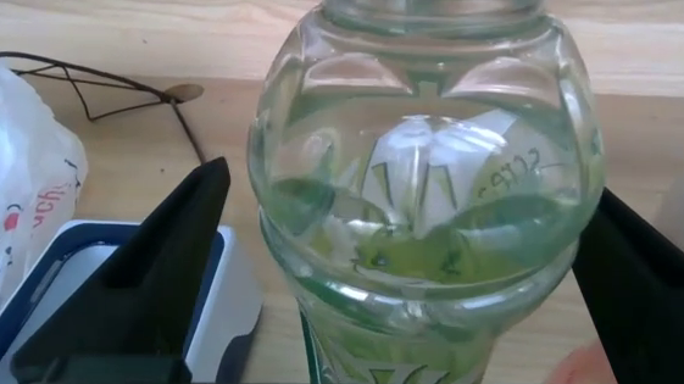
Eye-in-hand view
[request] Given 72 cm, is the spot at pixel (126, 55) nearer the camera than that?
[reply] Yep
[request] Give the depth of the spot at pixel (82, 185) relative to the camera. Report lengths in centimeters.
[reply] 31.9 cm
[request] Say the depth of the spot at pixel (648, 117). Report lengths in centimeters.
[reply] 37.6 cm
[request] Give me the range from the camera to the spot at pixel (124, 170). Report lengths in centimeters.
[reply] 36.0 cm
[request] Is the spot at pixel (289, 317) in excess of 50 cm from the lens?
[reply] Nope
